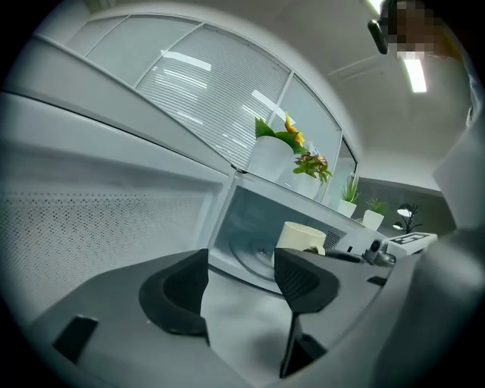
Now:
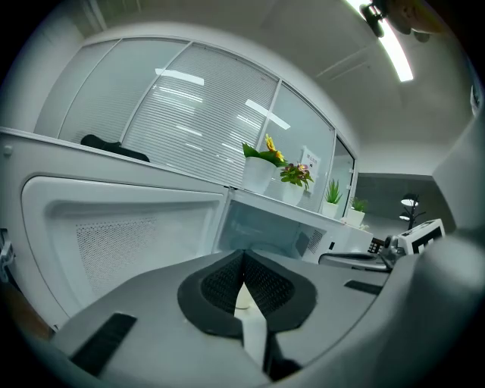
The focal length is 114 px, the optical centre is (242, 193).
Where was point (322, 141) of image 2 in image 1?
[328, 140]
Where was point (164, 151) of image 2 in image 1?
hidden
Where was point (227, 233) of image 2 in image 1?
[226, 229]
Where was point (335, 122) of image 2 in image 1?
[342, 123]
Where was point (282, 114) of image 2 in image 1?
[289, 109]
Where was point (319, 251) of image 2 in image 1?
hidden
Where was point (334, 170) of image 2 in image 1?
[336, 171]
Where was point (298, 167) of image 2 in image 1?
[316, 156]
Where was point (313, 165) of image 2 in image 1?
hidden
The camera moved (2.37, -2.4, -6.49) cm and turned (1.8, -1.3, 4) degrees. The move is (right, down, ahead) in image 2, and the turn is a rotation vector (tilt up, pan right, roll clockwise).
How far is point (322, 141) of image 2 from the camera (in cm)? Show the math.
Match in image 1: (328, 140)
Lens distortion: too large to triangulate
Estimated depth ~ 123.9 cm
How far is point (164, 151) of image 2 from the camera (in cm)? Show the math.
Match in image 1: hidden, so can't triangulate
Estimated depth ~ 72.5 cm
